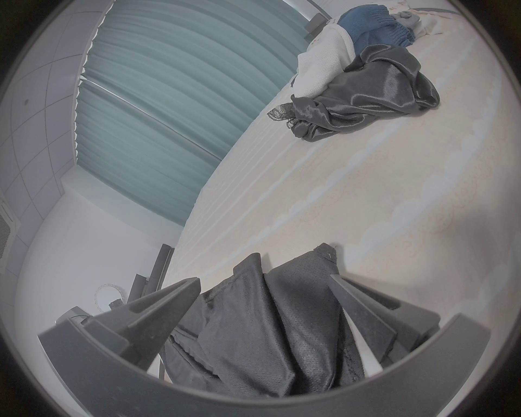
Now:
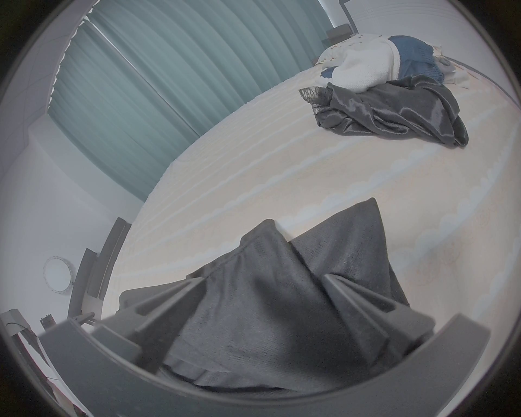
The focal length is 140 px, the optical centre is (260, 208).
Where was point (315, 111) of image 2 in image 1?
[289, 125]
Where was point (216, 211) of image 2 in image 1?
[228, 229]
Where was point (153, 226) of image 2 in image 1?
[191, 247]
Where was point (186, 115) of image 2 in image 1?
[206, 145]
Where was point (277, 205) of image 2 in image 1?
[262, 218]
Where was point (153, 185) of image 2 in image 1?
[191, 211]
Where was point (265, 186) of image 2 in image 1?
[257, 204]
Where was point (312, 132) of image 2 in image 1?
[292, 145]
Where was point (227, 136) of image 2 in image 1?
[239, 160]
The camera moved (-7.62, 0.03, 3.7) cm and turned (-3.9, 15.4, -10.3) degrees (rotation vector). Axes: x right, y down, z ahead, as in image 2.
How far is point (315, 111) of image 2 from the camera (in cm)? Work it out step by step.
Same point in image 1: (289, 125)
Lens distortion: too large to triangulate
Depth by eye ≈ 20.2 cm
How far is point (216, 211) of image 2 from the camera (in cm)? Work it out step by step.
Same point in image 1: (228, 229)
Lens distortion: small
With the camera's turn undone = (228, 229) rotated by (3.9, -15.4, 10.3) degrees = (182, 211)
Parallax in x = 182 − 216 = -34 px
Pixels from centre = 182 − 260 = -78 px
Depth = (focal length × move right − pixels from centre × move ahead) ÷ parallax = (140 × (-7.62) − (-78) × 3.7) ÷ (-34) = (-1066.8 − (-288.6)) ÷ (-34) = -778.2 ÷ (-34) = 22.9 cm
